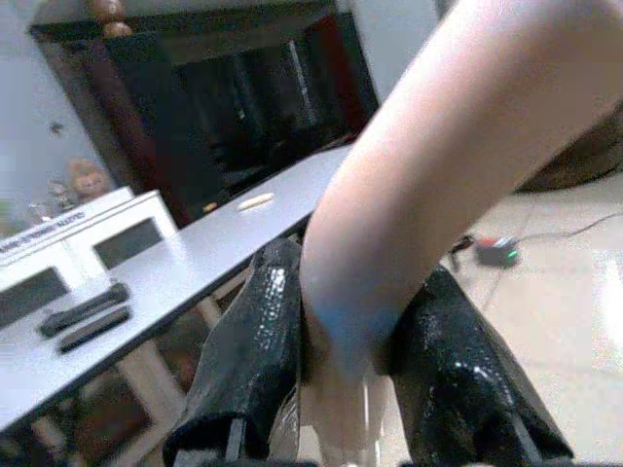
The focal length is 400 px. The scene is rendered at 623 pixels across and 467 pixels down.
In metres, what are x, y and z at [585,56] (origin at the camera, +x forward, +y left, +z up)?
(0.061, -0.043, 0.027)

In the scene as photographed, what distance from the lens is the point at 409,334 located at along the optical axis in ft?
0.219

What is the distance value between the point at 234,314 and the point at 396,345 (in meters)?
0.031

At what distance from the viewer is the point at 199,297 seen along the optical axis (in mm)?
767

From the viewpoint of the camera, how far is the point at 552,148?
2.77 inches

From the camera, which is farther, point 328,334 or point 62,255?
point 62,255

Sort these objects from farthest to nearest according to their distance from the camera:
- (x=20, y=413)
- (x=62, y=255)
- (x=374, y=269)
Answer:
(x=62, y=255), (x=20, y=413), (x=374, y=269)

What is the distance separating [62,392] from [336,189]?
0.740m

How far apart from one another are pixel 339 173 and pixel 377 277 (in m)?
0.017

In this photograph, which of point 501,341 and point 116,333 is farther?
point 116,333

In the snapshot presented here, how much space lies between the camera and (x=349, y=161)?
0.061 m

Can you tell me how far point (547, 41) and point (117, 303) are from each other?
0.966 meters

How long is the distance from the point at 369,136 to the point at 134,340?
75.3 cm

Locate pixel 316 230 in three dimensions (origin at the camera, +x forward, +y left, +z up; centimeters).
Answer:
(6.3, -0.1, 0.0)

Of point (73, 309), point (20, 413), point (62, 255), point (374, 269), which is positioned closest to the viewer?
point (374, 269)

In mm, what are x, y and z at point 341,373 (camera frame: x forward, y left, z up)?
(73, -6, -27)

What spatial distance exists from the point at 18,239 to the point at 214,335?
1.290 m

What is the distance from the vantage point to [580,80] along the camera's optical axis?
0.206ft

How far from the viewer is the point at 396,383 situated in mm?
74

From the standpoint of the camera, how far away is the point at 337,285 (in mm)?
62

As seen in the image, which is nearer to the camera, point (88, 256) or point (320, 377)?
point (320, 377)

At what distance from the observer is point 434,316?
0.208 ft

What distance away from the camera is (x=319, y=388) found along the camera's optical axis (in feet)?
0.253
